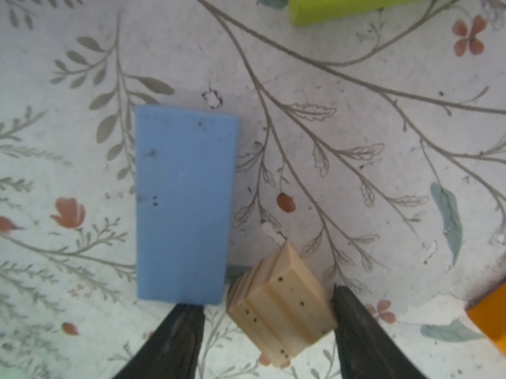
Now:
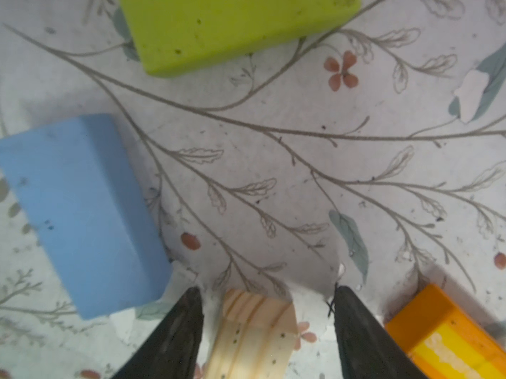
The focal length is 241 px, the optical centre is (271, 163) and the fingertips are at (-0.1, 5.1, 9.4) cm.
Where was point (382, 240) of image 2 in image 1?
[479, 220]
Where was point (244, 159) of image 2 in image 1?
[355, 120]
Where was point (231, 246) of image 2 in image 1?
[326, 212]
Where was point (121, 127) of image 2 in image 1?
[237, 74]
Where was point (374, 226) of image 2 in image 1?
[474, 204]
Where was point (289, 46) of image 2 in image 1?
[421, 4]
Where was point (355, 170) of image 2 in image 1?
[465, 142]
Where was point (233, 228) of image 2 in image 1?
[331, 192]
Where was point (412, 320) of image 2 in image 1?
out of view
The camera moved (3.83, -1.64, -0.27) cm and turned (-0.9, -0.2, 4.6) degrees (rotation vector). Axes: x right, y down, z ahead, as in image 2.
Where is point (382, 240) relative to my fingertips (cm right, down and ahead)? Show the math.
In image 1: (479, 220)
Lens distortion: small
Corrected for the turn = (479, 220) rotated by (0.9, 0.2, -4.6) degrees = (484, 199)
Disparity in x = 484 - 382 = 102 px
Pixels from centre = 484 - 271 = 213 px
Depth = (focal length · move right - pixels from centre · move ahead) / disparity = (241 · 3.83 - 213 · (-0.27)) / 102 = (923.03 - (-57.51)) / 102 = 980.54 / 102 = 9.6 cm
Right of the camera ≈ 4.4 cm
Down from the camera ≈ 2.9 cm
Offset = (right, down, depth) - fingertips = (4.4, 2.9, 9.6) - (-0.1, 5.1, 9.4) = (4.5, -2.2, 0.2) cm
Between the fingers? no
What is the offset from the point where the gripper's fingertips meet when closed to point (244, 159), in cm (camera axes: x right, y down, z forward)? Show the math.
In image 1: (355, 120)
Lens distortion: small
Corrected for the turn = (355, 120) rotated by (0.9, 0.2, -4.6) degrees = (352, 109)
Disparity in x = 352 - 244 = 108 px
Pixels from centre = 352 - 271 = 81 px
Depth = (focal length · move right - pixels from centre · move ahead) / disparity = (241 · 3.83 - 81 · (-0.27)) / 108 = (923.03 - (-21.87)) / 108 = 944.9 / 108 = 8.7 cm
Right of the camera = (x - centre x) · depth / focal length = (244 - 271) · 8.7 / 241 = -1.0 cm
Down from the camera = (y - centre y) · depth / focal length = (159 - 163) · 8.7 / 241 = -0.1 cm
Offset = (right, down, depth) - fingertips = (-1.0, -0.1, 8.7) - (-0.1, 5.1, 9.4) = (-0.9, -5.2, -0.7) cm
Between the fingers? no
